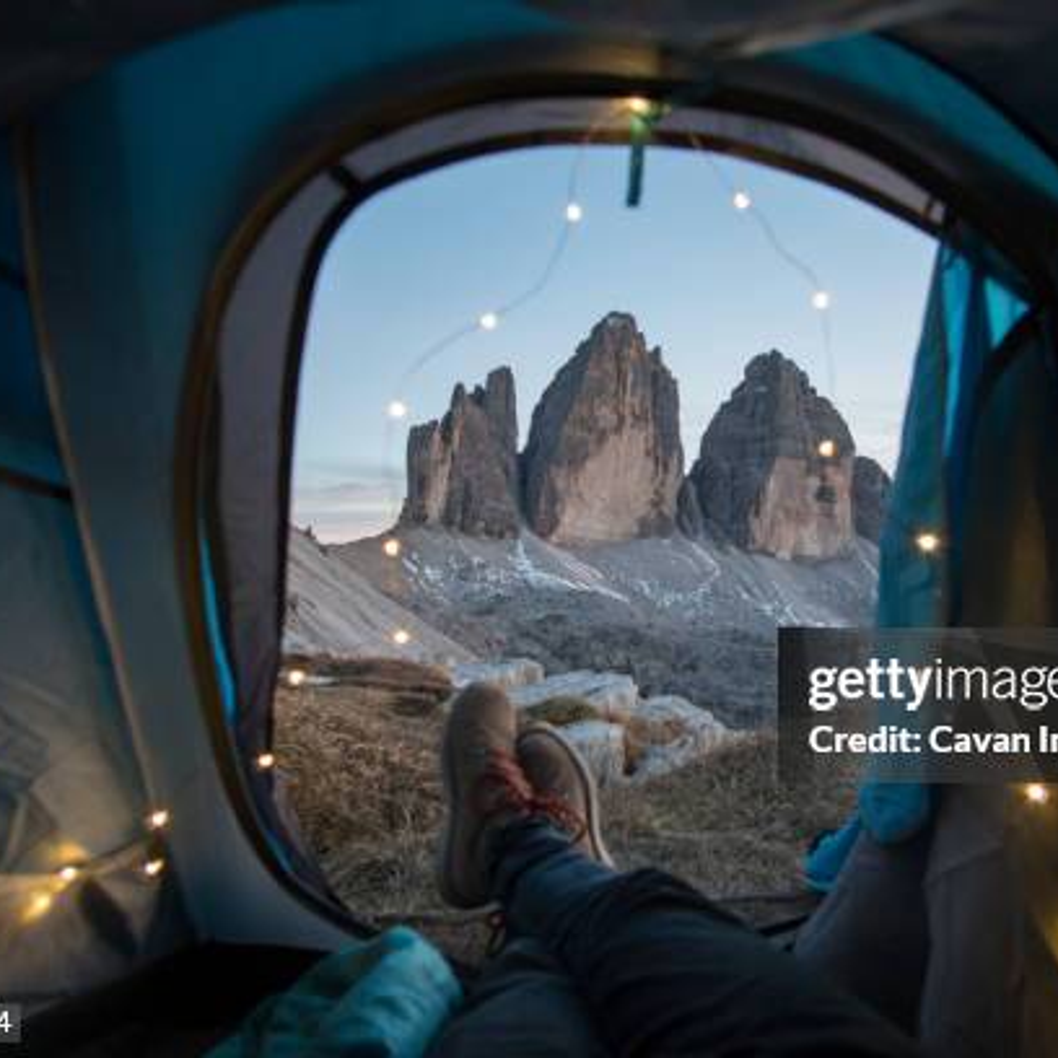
depth of the hiking boot @ 478,789
In cm, please.
Around 113.1 cm
depth of the point at 260,123
In cm, please.
Around 88.4 cm
depth of the point at 333,107
In cm, please.
Around 90.1 cm
depth of the point at 162,893
In cm, please.
Around 96.9 cm
